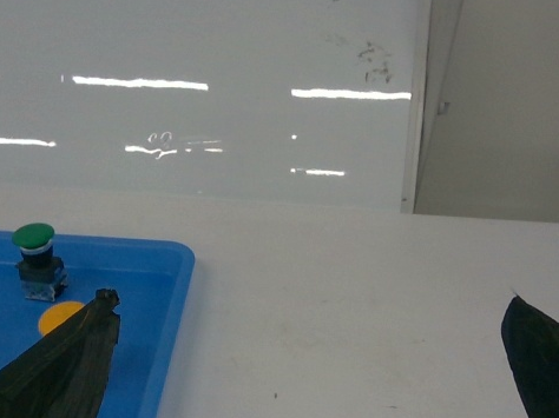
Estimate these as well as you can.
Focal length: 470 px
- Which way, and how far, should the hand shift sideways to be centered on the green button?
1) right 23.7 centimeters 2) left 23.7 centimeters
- 2
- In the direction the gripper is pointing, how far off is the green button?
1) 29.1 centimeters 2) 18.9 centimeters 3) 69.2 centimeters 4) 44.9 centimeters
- 1
